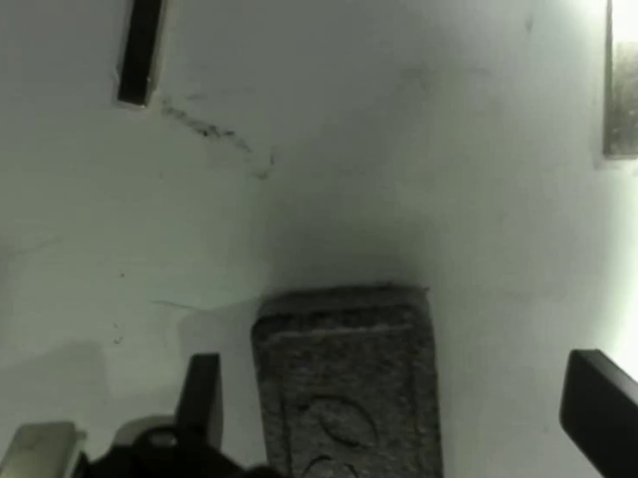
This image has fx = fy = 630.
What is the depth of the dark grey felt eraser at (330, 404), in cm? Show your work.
Actual size ~ 4.9 cm
Edge pixels: (261, 411), (436, 394)
Size in the image = sqrt((436 - 261)**2 + (411 - 394)**2) = 176 px
Depth = focal length * actual size / size in the image = 630 * 4.9 / 176 = 17.5 cm
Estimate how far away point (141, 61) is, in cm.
19.7
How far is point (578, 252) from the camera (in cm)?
18.4
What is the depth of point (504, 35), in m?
0.178
